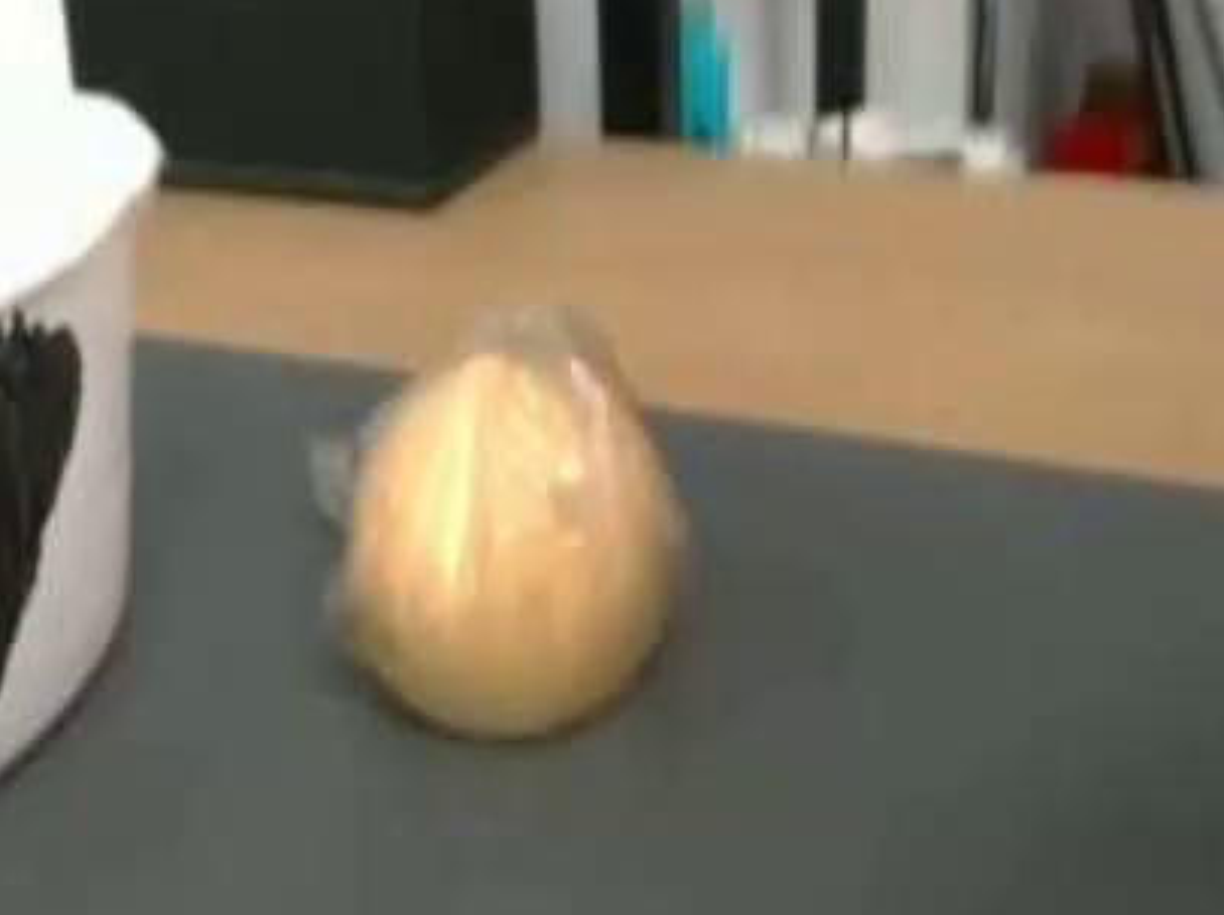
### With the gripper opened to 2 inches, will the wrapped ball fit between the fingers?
No.

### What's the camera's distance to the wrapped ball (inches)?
The camera sees the wrapped ball at a depth of 12.6 inches.

